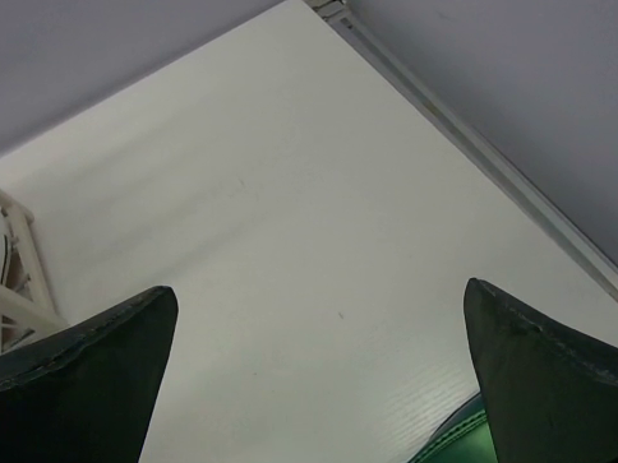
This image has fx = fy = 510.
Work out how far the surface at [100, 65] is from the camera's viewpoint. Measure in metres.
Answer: Somewhere near 0.663 metres.
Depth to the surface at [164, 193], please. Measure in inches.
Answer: Estimated at 22.6 inches.
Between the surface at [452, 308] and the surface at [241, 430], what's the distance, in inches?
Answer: Just about 8.0 inches.
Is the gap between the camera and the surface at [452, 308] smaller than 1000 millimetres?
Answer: Yes.
